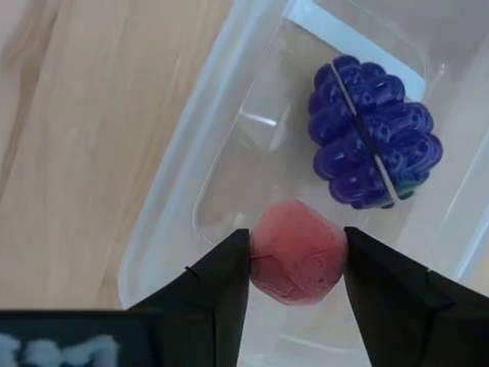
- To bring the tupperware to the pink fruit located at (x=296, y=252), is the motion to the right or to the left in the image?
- Right
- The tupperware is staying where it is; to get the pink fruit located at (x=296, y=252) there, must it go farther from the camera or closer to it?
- Farther
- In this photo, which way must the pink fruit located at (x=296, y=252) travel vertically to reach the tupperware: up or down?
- Up
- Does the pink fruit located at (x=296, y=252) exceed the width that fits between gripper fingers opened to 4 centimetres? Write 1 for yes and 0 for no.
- 0
